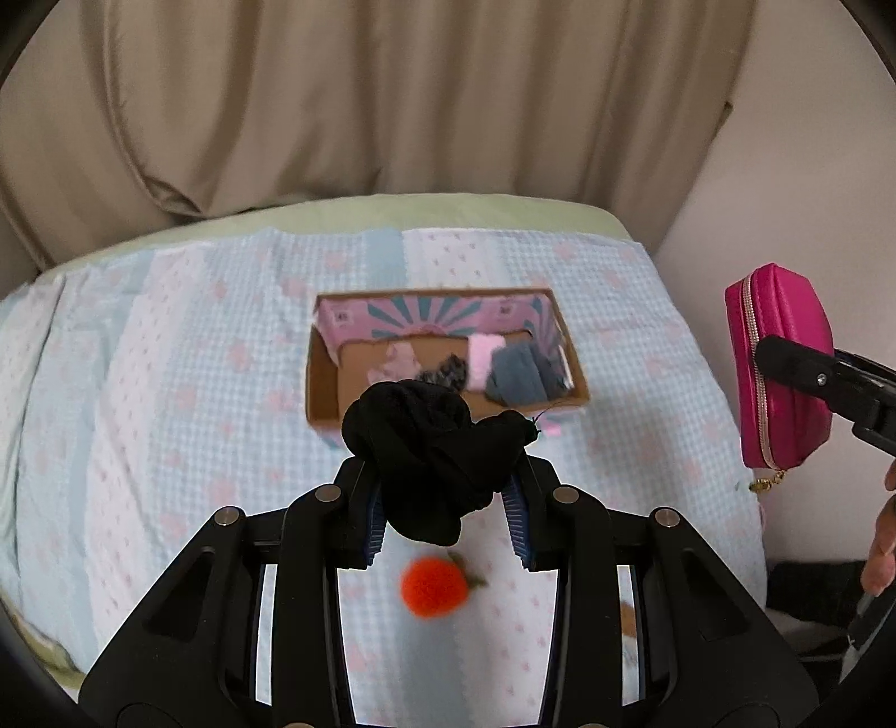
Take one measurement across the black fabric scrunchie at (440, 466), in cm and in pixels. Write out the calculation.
Physical size ≈ 4.9 cm
Edge pixels: (351, 404), (493, 494)
Size in the image = √((493 − 351)² + (494 − 404)²) = 168 px
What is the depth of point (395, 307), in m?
0.45
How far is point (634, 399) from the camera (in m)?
0.49
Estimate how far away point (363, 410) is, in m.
0.10
